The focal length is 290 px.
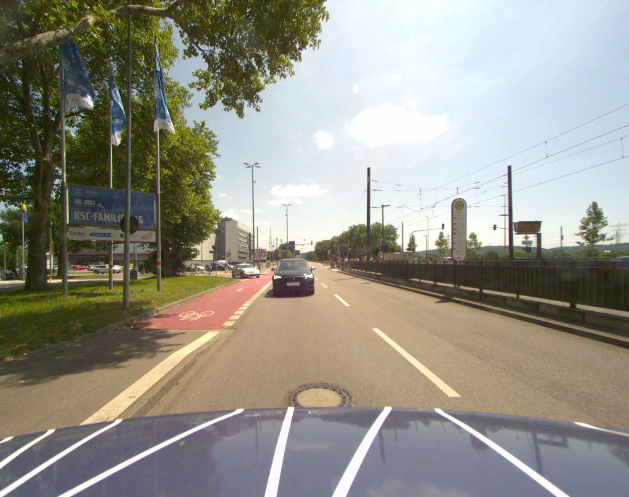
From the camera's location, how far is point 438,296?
36.7 ft

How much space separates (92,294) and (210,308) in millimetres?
6824

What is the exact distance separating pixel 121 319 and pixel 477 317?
962 cm

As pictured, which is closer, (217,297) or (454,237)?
(454,237)

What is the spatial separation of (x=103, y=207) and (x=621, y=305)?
1478 centimetres

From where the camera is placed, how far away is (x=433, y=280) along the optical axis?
12049mm

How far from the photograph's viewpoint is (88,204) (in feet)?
34.0

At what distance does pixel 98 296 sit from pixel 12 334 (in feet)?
20.7

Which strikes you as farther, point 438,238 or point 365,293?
point 438,238

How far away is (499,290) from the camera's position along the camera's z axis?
8.23 m

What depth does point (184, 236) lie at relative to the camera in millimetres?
27024

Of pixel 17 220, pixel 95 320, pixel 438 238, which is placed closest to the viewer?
pixel 95 320

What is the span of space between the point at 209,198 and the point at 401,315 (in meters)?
27.3

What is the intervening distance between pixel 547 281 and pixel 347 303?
18.9 feet

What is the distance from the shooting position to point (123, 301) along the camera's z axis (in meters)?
9.62

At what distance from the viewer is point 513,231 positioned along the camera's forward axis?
2498 centimetres

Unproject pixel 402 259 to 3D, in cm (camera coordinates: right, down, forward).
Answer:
(453, 59, 1565)

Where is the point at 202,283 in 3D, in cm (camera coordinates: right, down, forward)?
(-734, 227, 1782)

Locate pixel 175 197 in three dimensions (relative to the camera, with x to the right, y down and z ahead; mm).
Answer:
(-9865, -3529, 19619)

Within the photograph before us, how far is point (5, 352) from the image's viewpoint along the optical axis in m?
4.37

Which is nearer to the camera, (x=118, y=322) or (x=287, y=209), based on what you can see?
(x=118, y=322)

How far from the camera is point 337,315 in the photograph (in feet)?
28.5

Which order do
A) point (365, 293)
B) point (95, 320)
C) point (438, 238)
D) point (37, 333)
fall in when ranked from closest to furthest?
point (37, 333) < point (95, 320) < point (365, 293) < point (438, 238)
